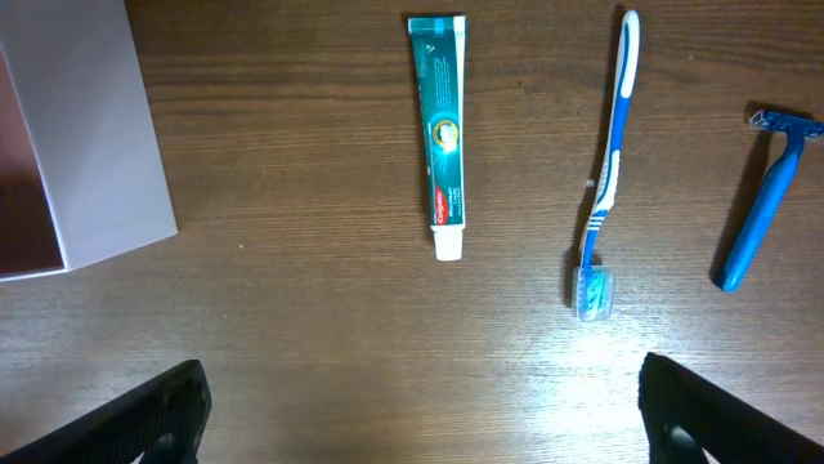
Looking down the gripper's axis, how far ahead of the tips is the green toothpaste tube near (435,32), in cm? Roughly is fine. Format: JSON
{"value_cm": 20}

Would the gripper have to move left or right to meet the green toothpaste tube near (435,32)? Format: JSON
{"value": "right"}

